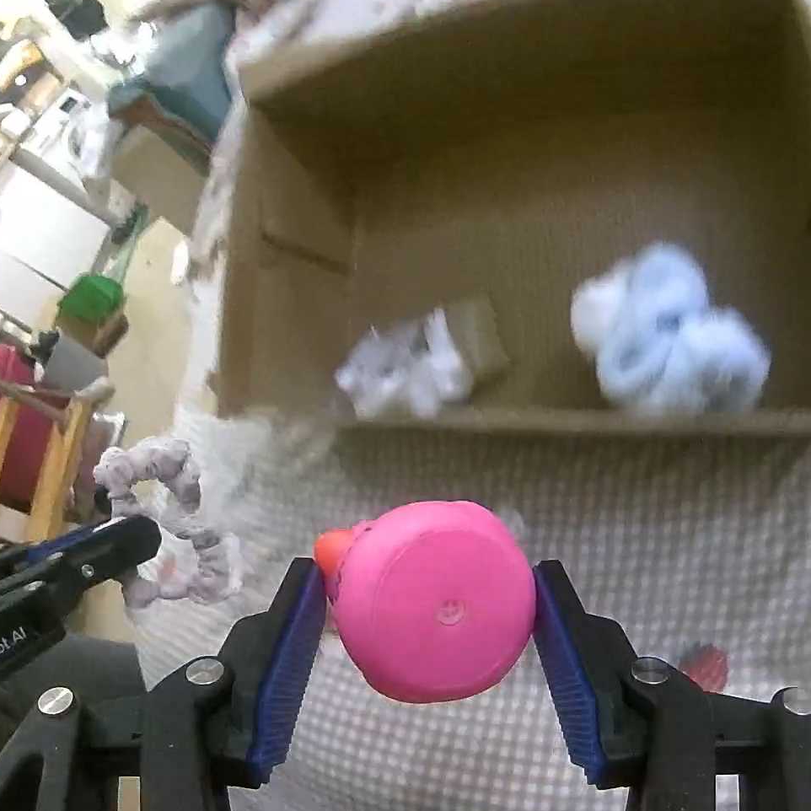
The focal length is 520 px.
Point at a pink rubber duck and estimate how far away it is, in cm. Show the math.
Pixel: (433, 598)
Edges: (339, 636), (531, 567)
Size in pixels = sqrt((531 - 339)^2 + (636 - 567)^2) = 204 px
Actual size: about 4.1 cm
Depth = focal length * actual size / size in pixels = 520 * 4.1 / 204 = 10.5 cm
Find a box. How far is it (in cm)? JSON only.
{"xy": [600, 420], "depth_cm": 16.3}
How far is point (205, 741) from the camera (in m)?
0.061
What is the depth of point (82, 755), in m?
0.054
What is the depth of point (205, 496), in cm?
34.4
